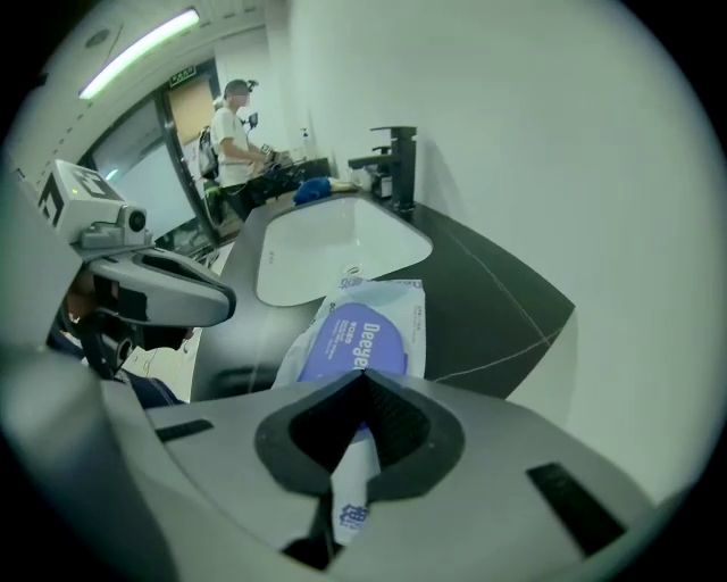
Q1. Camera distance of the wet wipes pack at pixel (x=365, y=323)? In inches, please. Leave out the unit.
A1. 5.5

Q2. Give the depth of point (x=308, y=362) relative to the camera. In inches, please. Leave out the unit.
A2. 5.1

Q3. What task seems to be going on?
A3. Gripping a plastic pack by a sink

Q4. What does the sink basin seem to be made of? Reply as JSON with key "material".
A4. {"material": "ceramic"}

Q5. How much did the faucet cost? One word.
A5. Unknown

